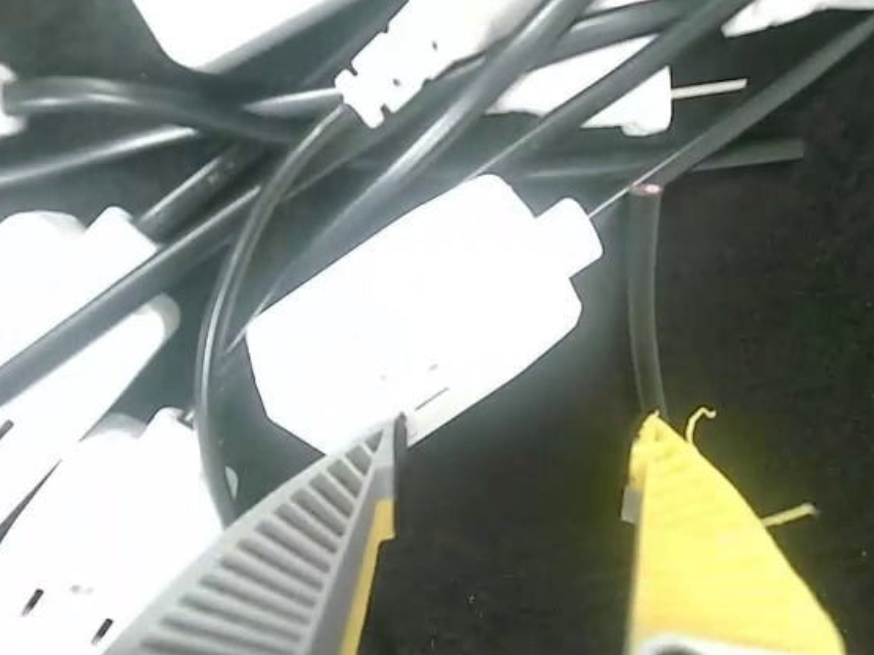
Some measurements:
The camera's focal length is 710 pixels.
What's the z-distance of the white plug from the camera? Tell me briefly.
Along the camera's viewing axis, the white plug is 11.1 cm out.
I'd like the real length of the white plug, please. Tell me briefly.
The true length of the white plug, not its pixel size, is 6.0 cm.
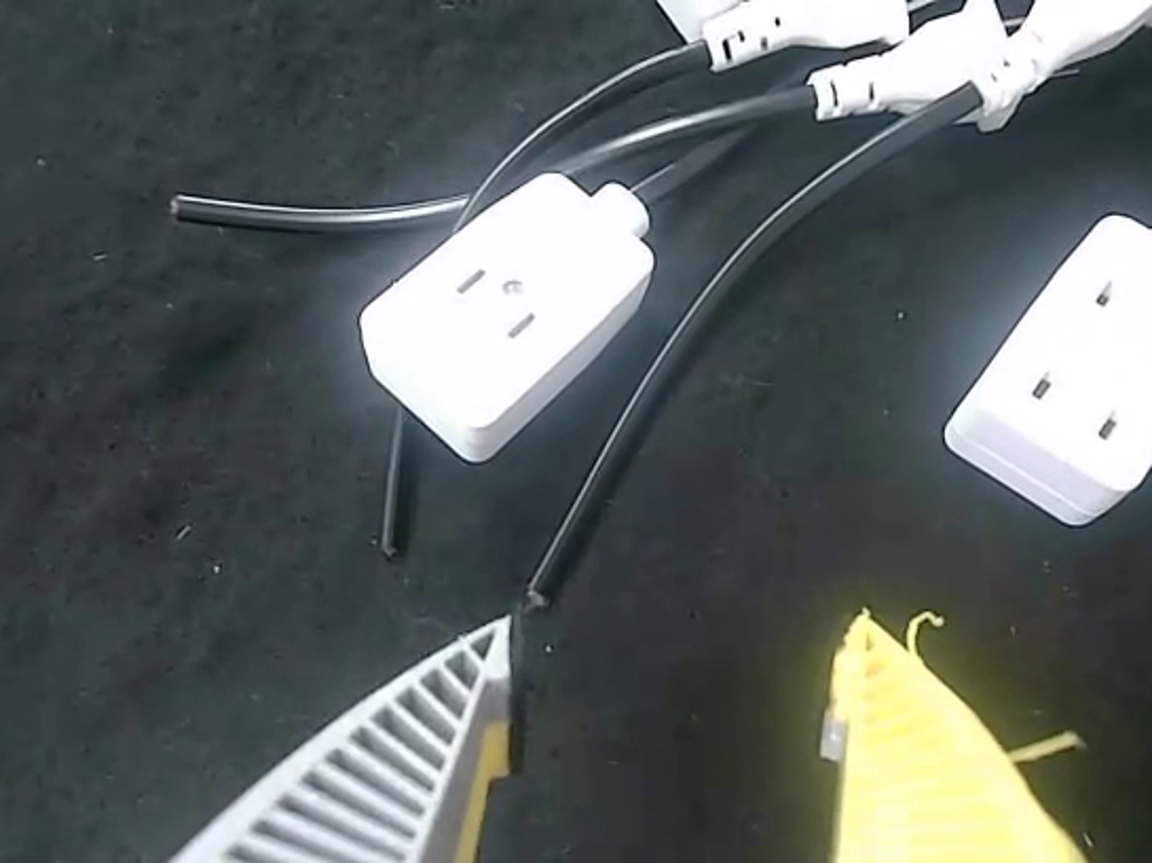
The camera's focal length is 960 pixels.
What's the z-distance of the double outlet @ x=1098, y=366 from the camera? Tell me briefly.
Along the camera's viewing axis, the double outlet @ x=1098, y=366 is 15.5 cm out.
I'd like the real length of the single outlet @ x=508, y=316, please. Tell me briefly.
The true length of the single outlet @ x=508, y=316, not its pixel size, is 5.7 cm.
